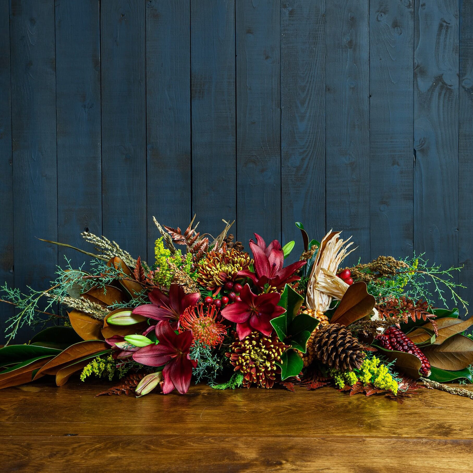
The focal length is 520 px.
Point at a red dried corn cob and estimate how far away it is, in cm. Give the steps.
Location: (403, 346)
Edges: (384, 331), (430, 367)
Span in pixels = √((430 − 384)² + (367 − 331)²) = 58 px
Real span ≈ 11.0 cm
Depth = focal length × real span ÷ span in pixels = 520 × 11.0 ÷ 58 = 98.6 cm
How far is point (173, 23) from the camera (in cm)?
141.9
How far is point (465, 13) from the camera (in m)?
1.42
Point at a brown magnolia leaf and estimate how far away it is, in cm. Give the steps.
Location: (72, 355)
Edges: (34, 377), (104, 342)
Span in pixels = √((104 − 34)² + (377 − 342)²) = 78 px
Real span ≈ 14.5 cm
Depth = focal length × real span ÷ span in pixels = 520 × 14.5 ÷ 78 = 96.7 cm
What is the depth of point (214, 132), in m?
1.43
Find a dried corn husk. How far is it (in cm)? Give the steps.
Location: (327, 272)
Edges: (317, 309), (339, 232)
Span in pixels = √((339 − 317)² + (309 − 232)²) = 80 px
Real span ≈ 15.8 cm
Depth = focal length × real span ÷ span in pixels = 520 × 15.8 ÷ 80 = 102.7 cm
